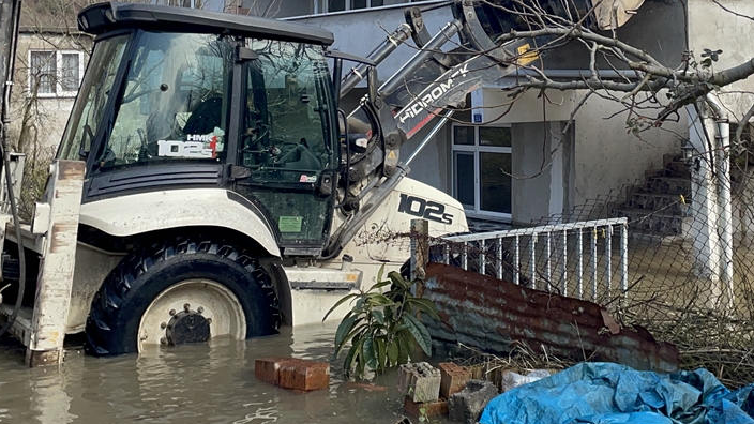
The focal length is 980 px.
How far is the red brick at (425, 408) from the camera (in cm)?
597.3
